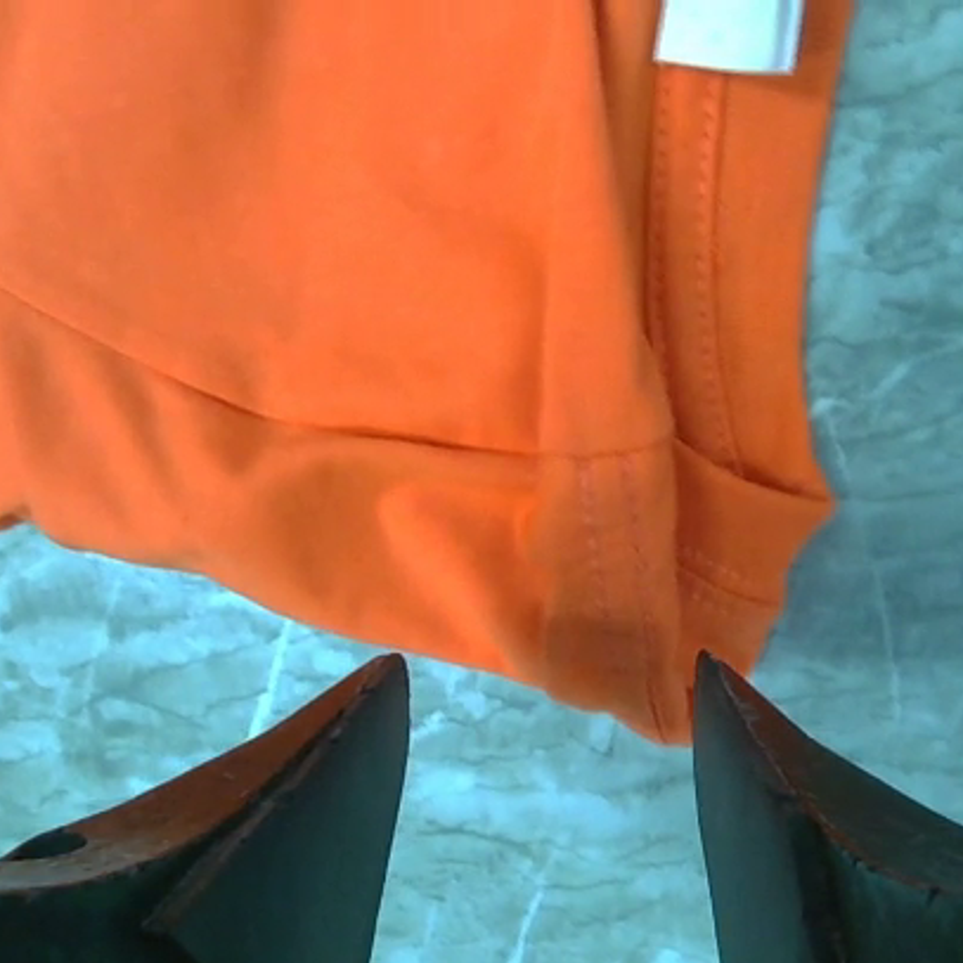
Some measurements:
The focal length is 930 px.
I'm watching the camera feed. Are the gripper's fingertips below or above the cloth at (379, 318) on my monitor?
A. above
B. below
B
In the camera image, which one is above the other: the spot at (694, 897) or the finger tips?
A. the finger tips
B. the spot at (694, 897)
A
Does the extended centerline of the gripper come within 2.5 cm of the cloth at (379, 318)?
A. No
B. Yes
A
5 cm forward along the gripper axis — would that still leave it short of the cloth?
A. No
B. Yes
B
